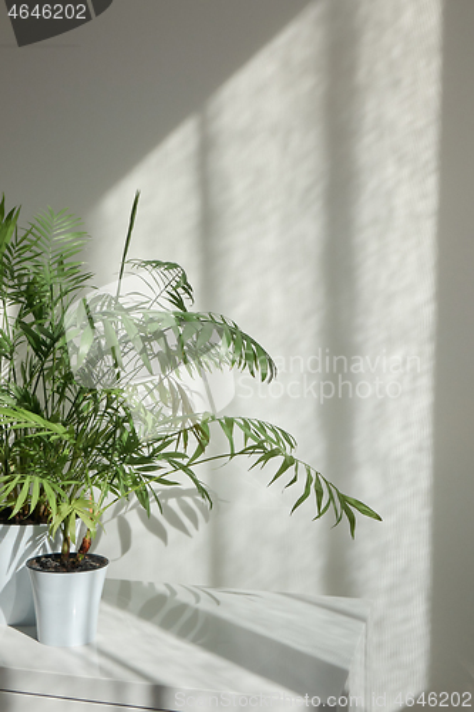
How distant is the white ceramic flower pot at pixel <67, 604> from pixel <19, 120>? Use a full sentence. Going straight from pixel <19, 120> to the white ceramic flower pot at pixel <67, 604> covers 0.92 m.
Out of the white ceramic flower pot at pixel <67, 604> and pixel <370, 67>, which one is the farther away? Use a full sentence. Of the white ceramic flower pot at pixel <67, 604> and pixel <370, 67>, the one farther from the camera is pixel <370, 67>.
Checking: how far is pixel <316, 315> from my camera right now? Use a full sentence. Pixel <316, 315> lies at roughly 1.73 m from the camera.
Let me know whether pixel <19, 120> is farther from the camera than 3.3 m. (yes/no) no
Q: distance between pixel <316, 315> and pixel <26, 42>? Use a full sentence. Pixel <316, 315> and pixel <26, 42> are 0.74 m apart.
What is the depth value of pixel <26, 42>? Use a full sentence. In this image, the depth of pixel <26, 42> is roughly 1.87 m.
